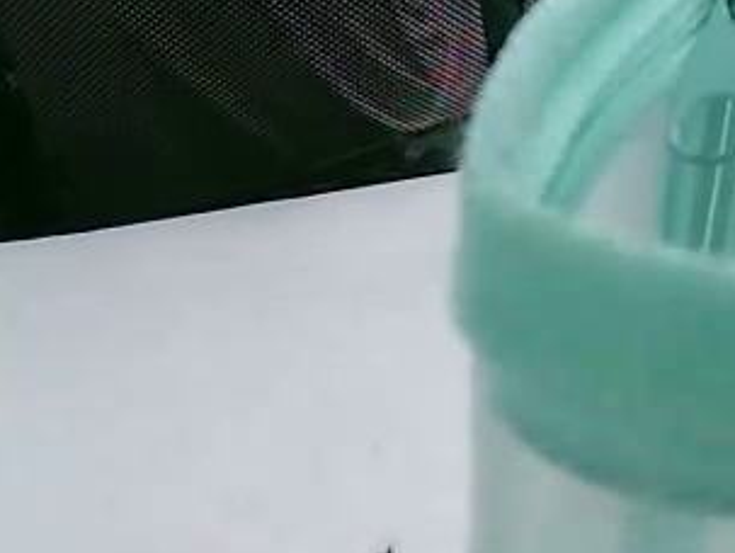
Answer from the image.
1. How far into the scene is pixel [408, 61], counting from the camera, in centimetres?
Roughly 65.3 cm.
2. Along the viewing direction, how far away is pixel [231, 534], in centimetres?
Roughly 33.7 cm.
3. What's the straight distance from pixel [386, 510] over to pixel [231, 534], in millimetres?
Roughly 48 mm.
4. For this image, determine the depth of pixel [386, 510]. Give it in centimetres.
Roughly 33.8 cm.
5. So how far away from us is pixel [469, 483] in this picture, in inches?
Roughly 13.5 in.
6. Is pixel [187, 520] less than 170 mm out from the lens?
No.
